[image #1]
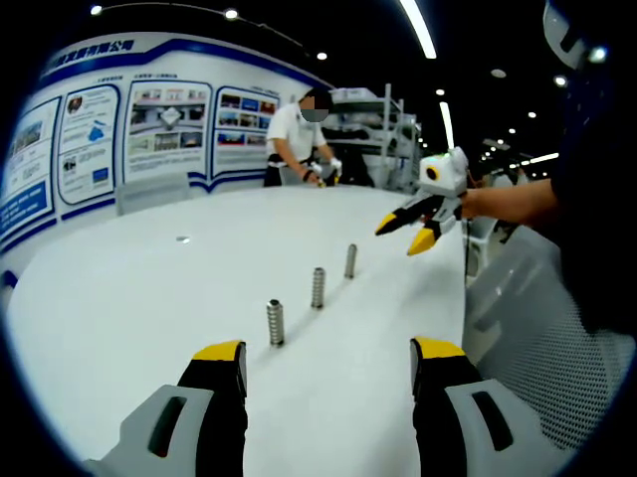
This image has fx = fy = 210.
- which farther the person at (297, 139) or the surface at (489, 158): the surface at (489, 158)
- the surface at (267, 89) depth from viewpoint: 2.2 meters
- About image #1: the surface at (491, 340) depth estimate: 0.2 meters
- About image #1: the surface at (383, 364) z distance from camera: 0.2 meters
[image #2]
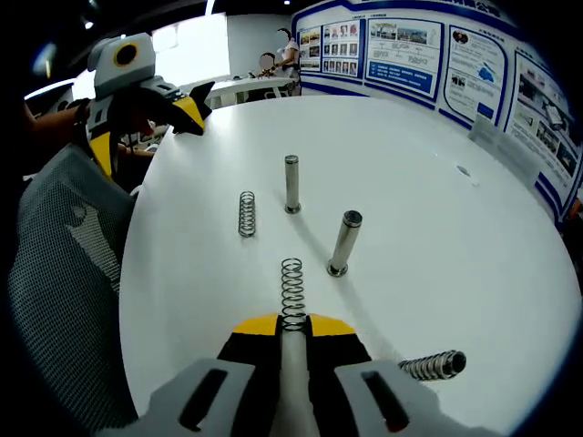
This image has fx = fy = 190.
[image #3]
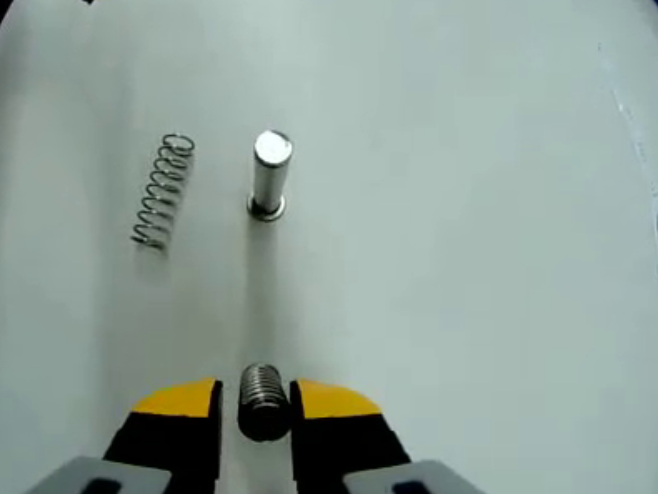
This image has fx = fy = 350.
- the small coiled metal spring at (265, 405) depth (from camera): 0.1 meters
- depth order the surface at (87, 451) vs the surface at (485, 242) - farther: the surface at (485, 242)
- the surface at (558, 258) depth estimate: 0.2 meters
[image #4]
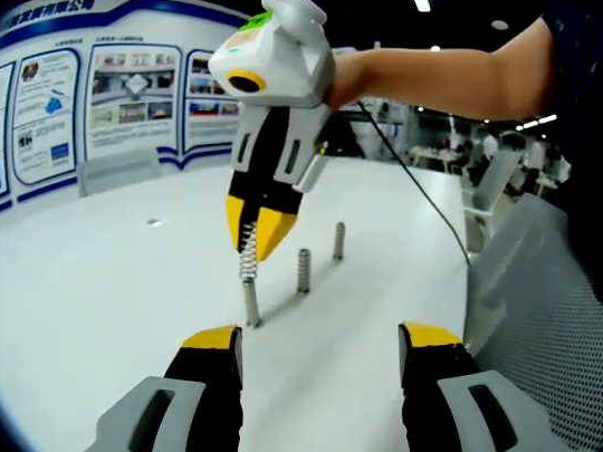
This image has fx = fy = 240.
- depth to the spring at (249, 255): 0.2 meters
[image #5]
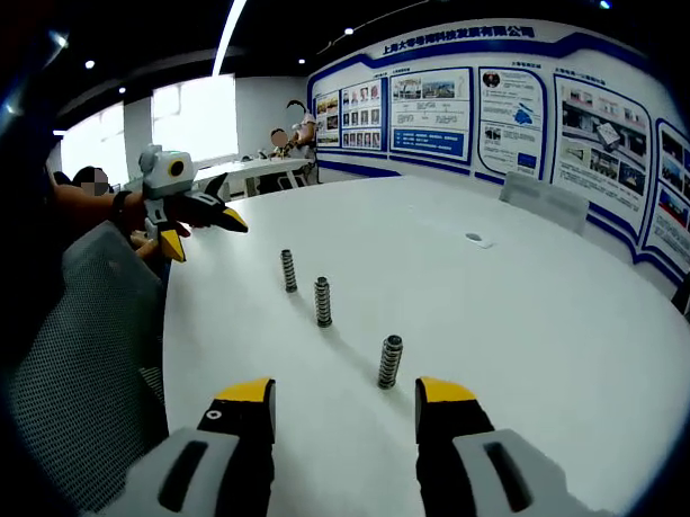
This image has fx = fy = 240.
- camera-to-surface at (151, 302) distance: 0.3 meters
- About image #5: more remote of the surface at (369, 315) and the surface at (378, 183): the surface at (378, 183)
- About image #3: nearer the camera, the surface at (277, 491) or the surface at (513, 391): the surface at (277, 491)
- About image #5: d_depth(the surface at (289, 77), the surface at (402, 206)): 3.1 meters
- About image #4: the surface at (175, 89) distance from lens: 1.8 meters
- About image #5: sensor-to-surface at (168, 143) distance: 3.0 meters
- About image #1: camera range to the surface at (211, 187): 2.1 meters
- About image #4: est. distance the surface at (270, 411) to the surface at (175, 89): 2.5 meters
